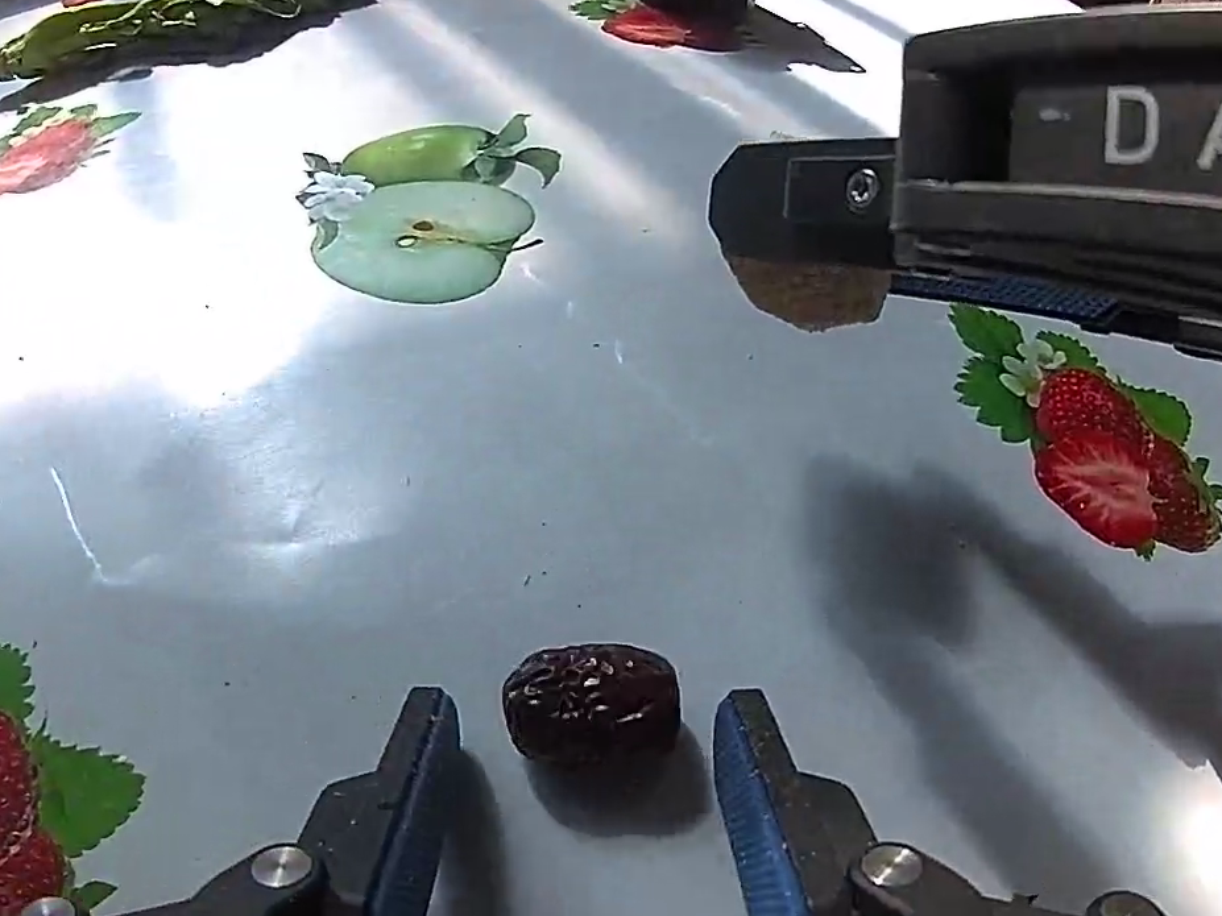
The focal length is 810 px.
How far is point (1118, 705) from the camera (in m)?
0.130
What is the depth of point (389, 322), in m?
0.180
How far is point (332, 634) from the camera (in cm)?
13.4
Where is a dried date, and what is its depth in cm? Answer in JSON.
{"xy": [592, 707], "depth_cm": 11.6}
